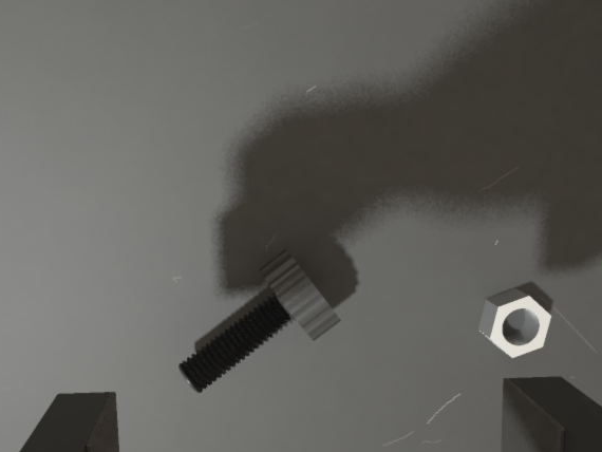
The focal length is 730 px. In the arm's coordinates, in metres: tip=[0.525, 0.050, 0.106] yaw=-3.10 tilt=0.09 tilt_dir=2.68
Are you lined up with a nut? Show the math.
Nut: at (528, 331)
Spot straight below the gripper: (266, 332)
Error right in the image ≈ 0.078 m
Error up in the image ≈ -0.008 m
Image right, in the arm's axes = (cos(yaw), sin(yaw)) = (cos(-3.10), sin(-3.10)) = (-0.999, -0.042)
Image up, in the arm's axes = (-sin(yaw), cos(yaw)) = (0.042, -0.999)
Move = error right × image right + error up × image up = 0.078 × (-0.999, -0.042) + (-0.008) × (0.042, -0.999) = (-0.078, 0.005) m
New position = tip + move = (0.525, 0.050) + (-0.078, 0.005) = (0.447, 0.055) m
Distance to move = √((-0.078)² + 0.005²) = 0.078 m
Lined up (within 0.02 m)? 0.078 ≥ 0.02, so no
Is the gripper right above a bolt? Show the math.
Bolt: at (263, 322)
Spot straight below the gripper: (266, 332)
Error right in the image ≈ -0.001 m
Error up in the image ≈ 0.003 m
Image right, in the arm's axes = (cos(yaw), sin(yaw)) = (cos(-3.10), sin(-3.10)) = (-0.999, -0.042)
Image up, in the arm's axes = (-sin(yaw), cos(yaw)) = (0.042, -0.999)
Move = error right × image right + error up × image up = -0.001 × (-0.999, -0.042) + 0.003 × (0.042, -0.999) = (0.001, -0.003) m
New position = tip + move = (0.525, 0.050) + (0.001, -0.003) = (0.526, 0.047) m
Distance to move = √(0.001² + (-0.003)²) = 0.003 m
Lined up (within 0.02 m)? 0.003 < 0.02, so yes
